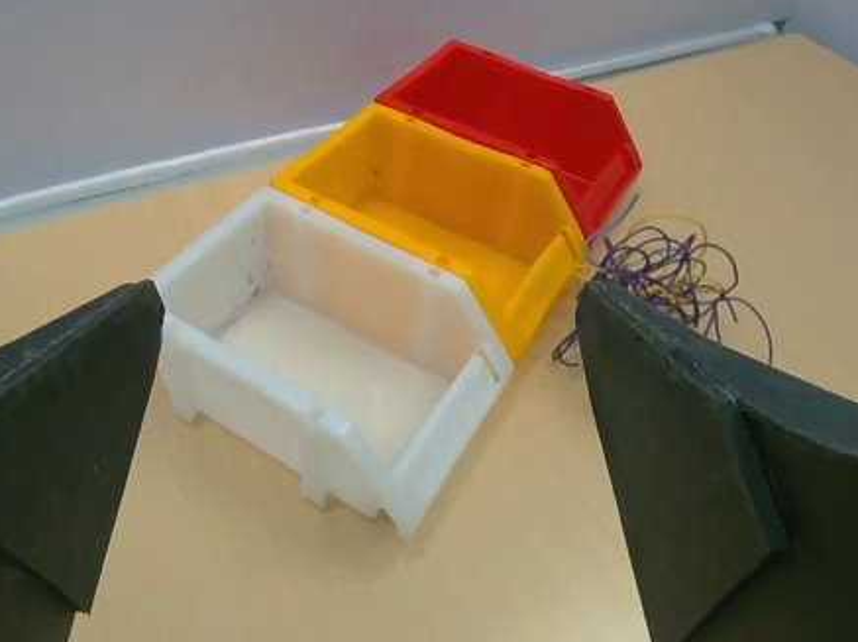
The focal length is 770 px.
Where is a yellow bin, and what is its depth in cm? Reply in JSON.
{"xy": [478, 211], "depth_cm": 54.5}
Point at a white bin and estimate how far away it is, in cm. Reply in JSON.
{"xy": [324, 344], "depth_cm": 47.8}
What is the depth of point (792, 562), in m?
0.072
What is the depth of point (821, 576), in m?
0.067
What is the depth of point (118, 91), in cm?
55.7
